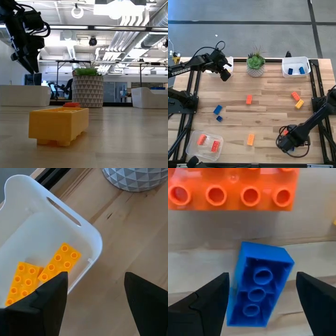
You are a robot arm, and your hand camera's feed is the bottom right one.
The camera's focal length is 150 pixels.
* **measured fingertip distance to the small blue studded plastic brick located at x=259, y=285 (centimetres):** 1
